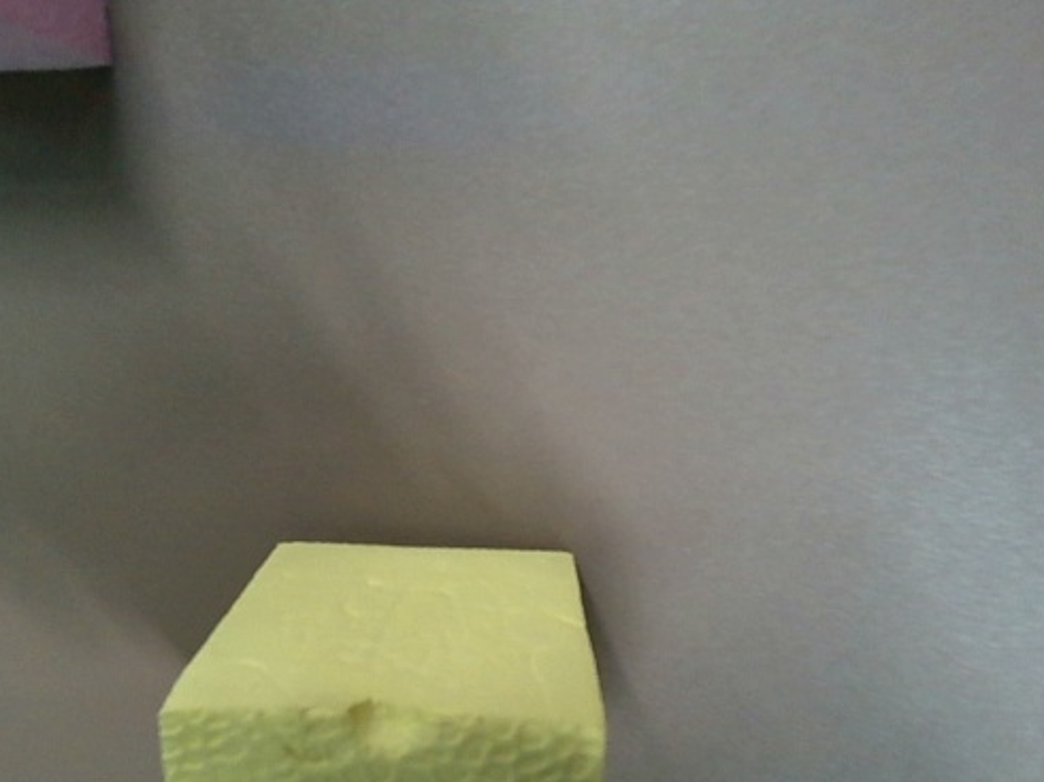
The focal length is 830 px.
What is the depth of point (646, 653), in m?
0.17
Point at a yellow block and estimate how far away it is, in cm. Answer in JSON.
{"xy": [382, 731], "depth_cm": 10.9}
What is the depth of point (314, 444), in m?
0.17
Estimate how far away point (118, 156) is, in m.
0.16
